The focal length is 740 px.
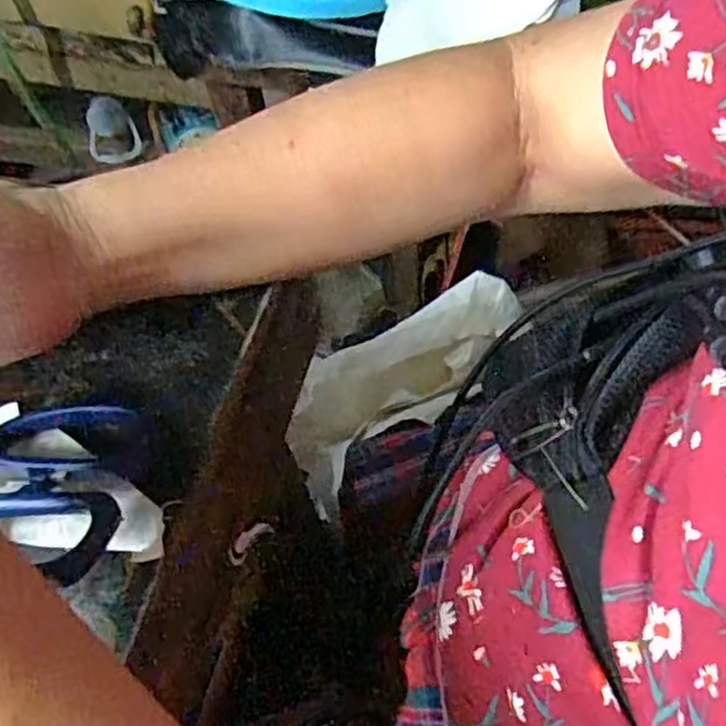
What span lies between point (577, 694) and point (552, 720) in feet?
0.047

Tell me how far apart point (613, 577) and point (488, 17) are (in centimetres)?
44.3

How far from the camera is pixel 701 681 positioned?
207 millimetres

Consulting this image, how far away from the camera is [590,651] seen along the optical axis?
27.6 centimetres

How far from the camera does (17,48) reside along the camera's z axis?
968 mm

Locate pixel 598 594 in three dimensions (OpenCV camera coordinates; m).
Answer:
(0.091, 0.090, 0.280)

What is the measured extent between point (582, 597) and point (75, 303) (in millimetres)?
238

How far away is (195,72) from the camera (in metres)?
0.694

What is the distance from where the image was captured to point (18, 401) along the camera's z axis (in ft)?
1.046

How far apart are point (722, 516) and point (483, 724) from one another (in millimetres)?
135

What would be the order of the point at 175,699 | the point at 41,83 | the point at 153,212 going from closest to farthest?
1. the point at 153,212
2. the point at 175,699
3. the point at 41,83

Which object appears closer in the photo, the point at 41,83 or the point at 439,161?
the point at 439,161

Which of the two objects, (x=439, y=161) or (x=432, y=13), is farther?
(x=432, y=13)

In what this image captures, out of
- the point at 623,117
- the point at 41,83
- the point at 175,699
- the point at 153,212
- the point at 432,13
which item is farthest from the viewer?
the point at 41,83

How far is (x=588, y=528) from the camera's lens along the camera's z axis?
0.300 metres

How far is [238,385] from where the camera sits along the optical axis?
327mm

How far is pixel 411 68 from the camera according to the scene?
327mm

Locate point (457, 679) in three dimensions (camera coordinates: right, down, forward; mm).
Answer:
(40, 135, 311)

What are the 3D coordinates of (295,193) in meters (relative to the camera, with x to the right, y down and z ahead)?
(-0.028, -0.072, 0.317)

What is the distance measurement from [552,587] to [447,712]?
0.242ft

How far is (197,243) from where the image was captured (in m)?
0.316

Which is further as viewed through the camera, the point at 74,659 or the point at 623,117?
the point at 623,117

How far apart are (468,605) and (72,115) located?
101.4 centimetres
